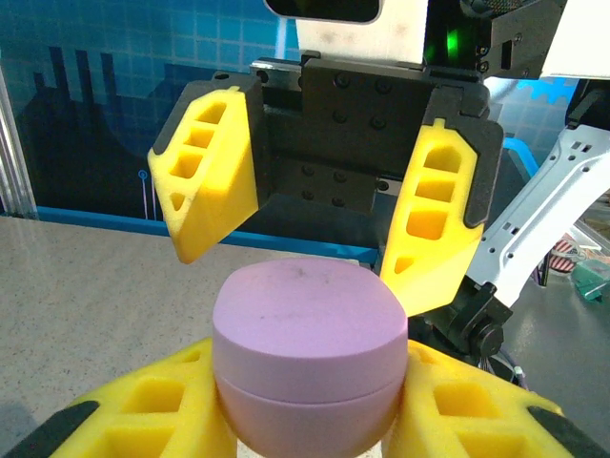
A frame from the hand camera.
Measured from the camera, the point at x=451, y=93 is 0.125 metres away.
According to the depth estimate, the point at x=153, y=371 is 0.071 metres from the camera.
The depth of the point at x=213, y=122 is 0.140 metres.
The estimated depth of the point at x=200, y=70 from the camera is 0.615 metres.
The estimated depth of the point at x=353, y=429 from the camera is 0.063 metres.
